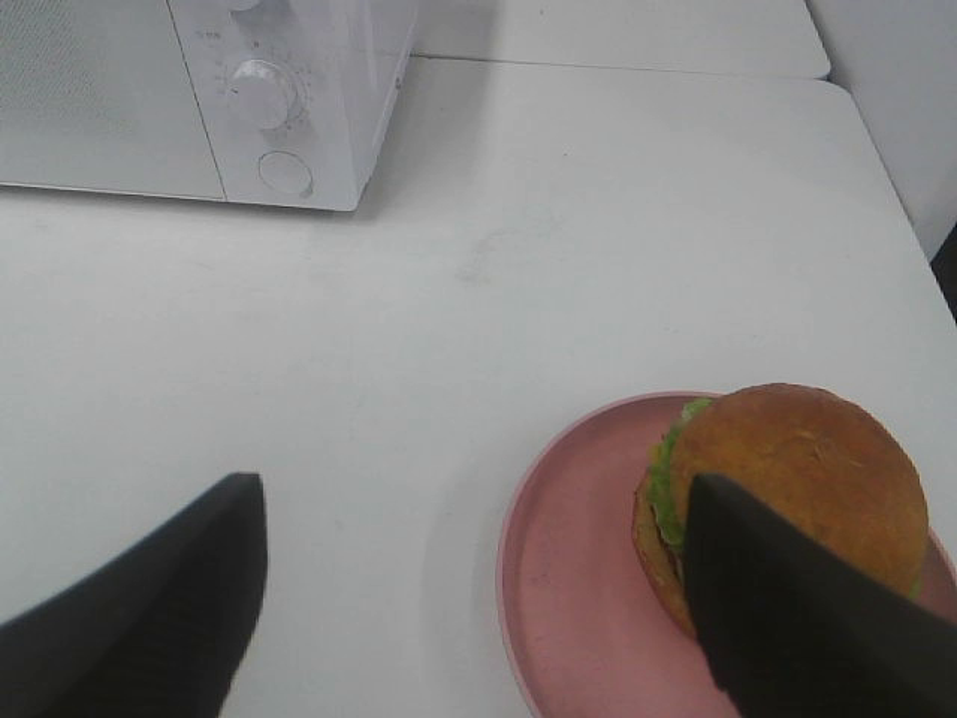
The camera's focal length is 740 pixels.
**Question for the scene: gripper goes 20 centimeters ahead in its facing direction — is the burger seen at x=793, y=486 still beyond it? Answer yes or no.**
No

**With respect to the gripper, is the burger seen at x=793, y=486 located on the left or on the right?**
Right

